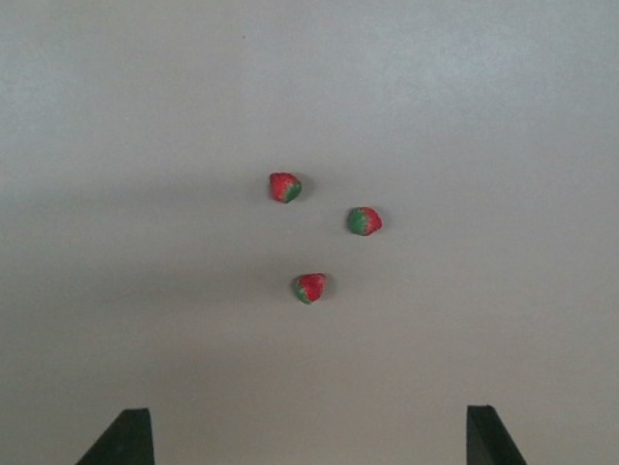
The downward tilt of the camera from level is 76 deg.
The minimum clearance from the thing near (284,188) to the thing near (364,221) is 2.4 inches.
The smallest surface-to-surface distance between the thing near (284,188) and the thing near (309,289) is 3.4 inches.
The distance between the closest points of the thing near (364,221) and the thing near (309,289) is 2.5 inches.
